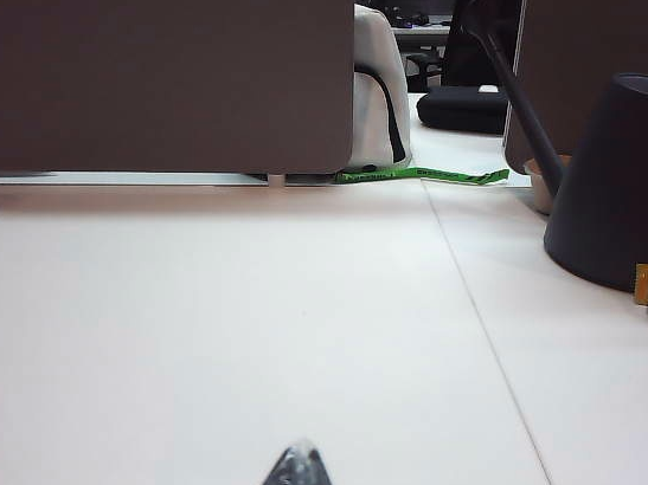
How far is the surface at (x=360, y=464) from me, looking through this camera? 0.303 meters
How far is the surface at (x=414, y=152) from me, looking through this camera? 0.888 meters
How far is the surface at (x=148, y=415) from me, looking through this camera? 0.340 meters
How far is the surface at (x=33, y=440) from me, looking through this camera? 0.323 meters
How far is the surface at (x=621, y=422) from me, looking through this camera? 0.327 meters
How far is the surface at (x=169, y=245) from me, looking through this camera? 0.562 meters
